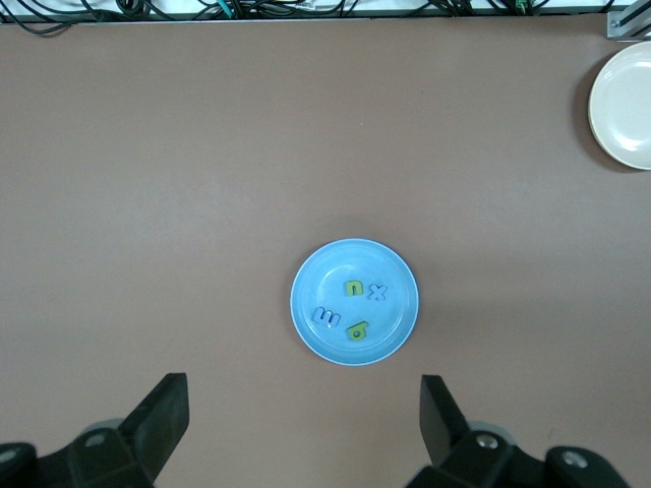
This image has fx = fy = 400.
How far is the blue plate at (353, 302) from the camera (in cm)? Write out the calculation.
Actual span ≈ 20.0 cm
Edges: (309, 347), (399, 257)
Span in pixels = sqrt((399 - 309)^2 + (347 - 257)^2) = 127 px
Depth = focal length * actual span / span in pixels = 400 * 20.0 / 127 = 63.0 cm
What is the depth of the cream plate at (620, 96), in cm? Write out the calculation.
Actual span ≈ 17.0 cm
Edges: (619, 52), (619, 161)
Span in pixels = 161 - 52 = 109 px
Depth = focal length * actual span / span in pixels = 400 * 17.0 / 109 = 62.4 cm
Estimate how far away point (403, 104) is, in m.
0.633
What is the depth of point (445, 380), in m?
0.646
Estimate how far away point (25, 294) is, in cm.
62.8
